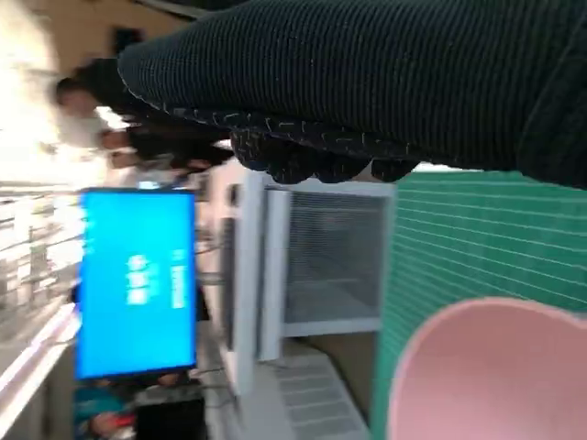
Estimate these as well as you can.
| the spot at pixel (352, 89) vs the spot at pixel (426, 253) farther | The spot at pixel (426, 253) |
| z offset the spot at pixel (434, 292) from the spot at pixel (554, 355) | 5.8 inches |
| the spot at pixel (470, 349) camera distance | 10.0 inches |
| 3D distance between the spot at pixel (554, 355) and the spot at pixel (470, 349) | 1.9 inches |
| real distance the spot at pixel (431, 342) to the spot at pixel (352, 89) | 9.4 inches |
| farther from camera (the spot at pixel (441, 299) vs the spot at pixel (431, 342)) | The spot at pixel (441, 299) |
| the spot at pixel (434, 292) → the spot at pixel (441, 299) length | 0.5 inches |
